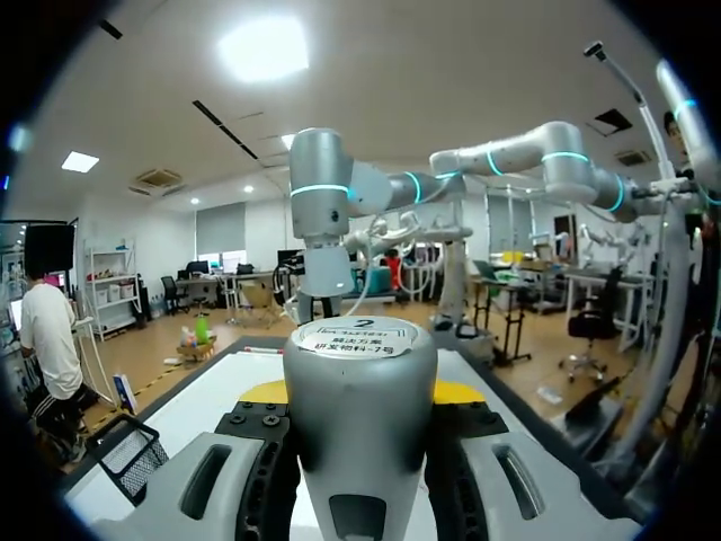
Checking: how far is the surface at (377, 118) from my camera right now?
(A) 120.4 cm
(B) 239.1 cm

(B)

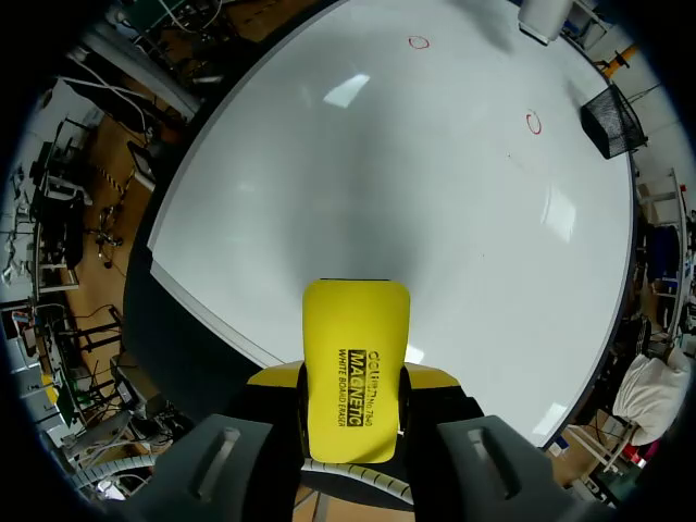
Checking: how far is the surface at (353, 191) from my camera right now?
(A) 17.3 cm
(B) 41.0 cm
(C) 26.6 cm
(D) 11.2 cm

(A)

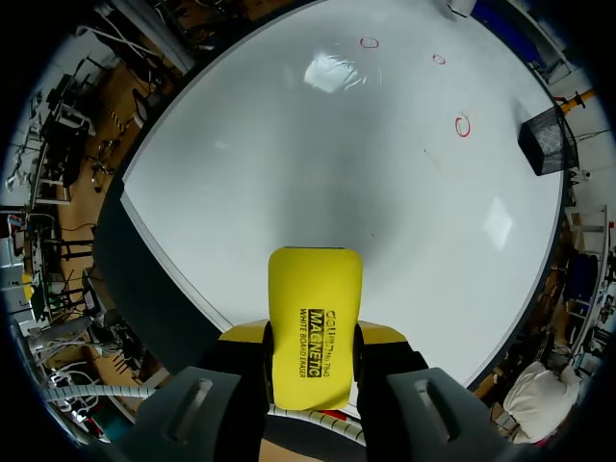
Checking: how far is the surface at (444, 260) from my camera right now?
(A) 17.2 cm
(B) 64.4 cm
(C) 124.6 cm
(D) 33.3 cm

(A)

